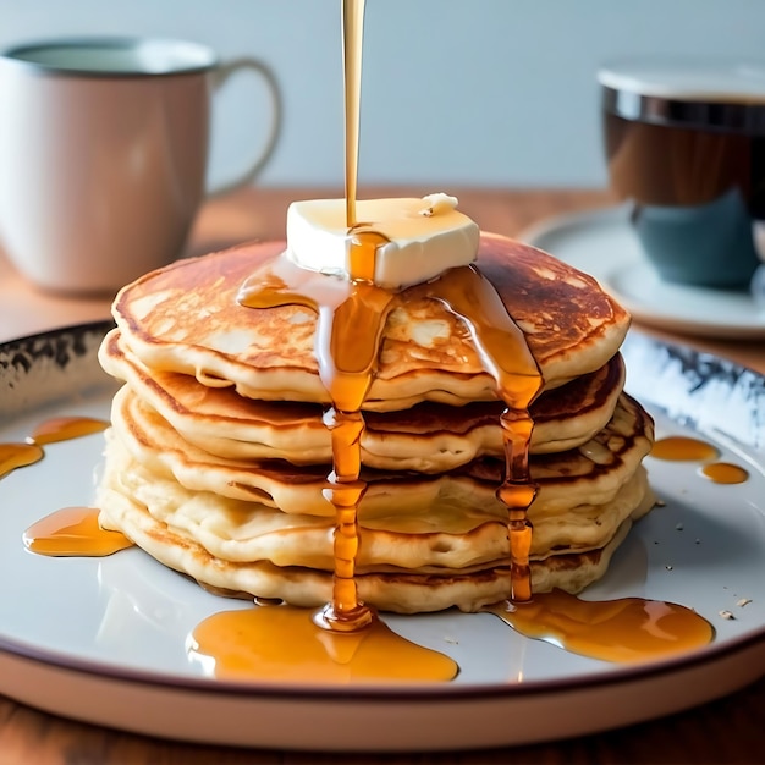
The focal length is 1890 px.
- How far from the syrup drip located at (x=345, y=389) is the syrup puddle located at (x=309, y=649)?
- 5.7 centimetres.
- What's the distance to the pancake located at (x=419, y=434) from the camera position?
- 41.7 centimetres.
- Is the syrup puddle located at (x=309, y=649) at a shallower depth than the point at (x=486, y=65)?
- Yes.
